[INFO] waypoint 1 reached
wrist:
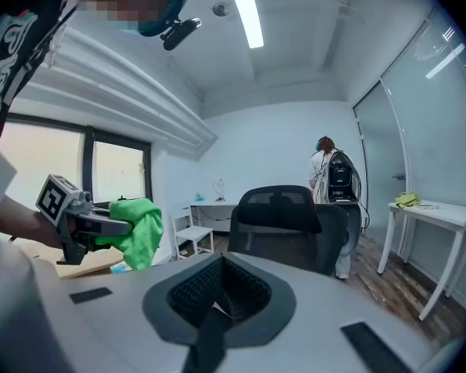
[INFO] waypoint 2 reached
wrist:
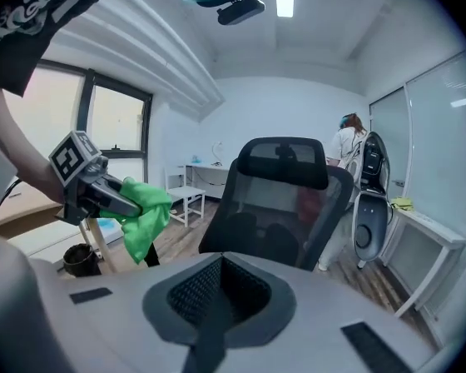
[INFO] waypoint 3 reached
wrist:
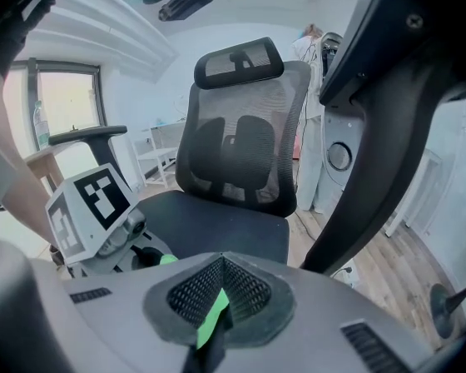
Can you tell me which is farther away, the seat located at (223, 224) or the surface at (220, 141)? the surface at (220, 141)
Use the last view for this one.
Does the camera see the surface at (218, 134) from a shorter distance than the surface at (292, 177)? no
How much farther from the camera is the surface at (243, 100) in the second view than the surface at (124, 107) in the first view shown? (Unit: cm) 124.2 cm
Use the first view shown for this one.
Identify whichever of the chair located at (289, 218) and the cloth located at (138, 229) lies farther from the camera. the chair
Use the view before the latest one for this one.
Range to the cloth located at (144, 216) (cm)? 19.7 cm
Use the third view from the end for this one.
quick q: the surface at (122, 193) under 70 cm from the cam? no
